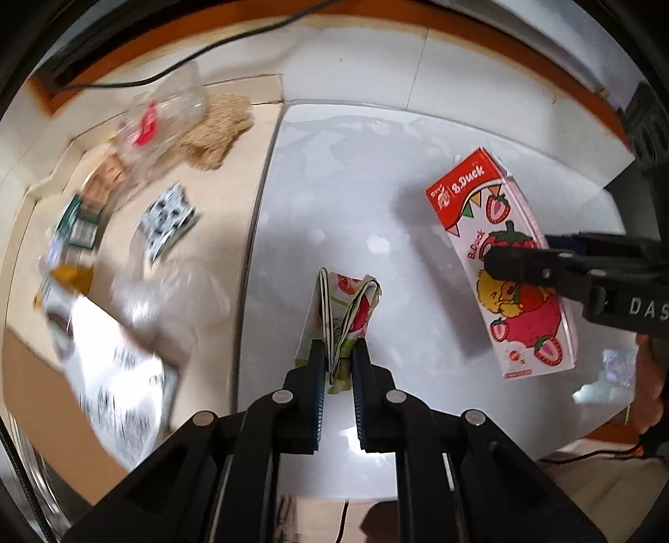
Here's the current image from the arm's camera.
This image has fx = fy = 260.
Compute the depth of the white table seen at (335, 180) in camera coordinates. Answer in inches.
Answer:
8 inches.
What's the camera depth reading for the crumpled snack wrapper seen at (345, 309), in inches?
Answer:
5 inches.
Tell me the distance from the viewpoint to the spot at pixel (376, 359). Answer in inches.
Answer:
7 inches.
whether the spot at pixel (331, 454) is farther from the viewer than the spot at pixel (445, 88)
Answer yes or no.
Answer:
No.
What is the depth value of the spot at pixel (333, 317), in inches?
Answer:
5 inches.
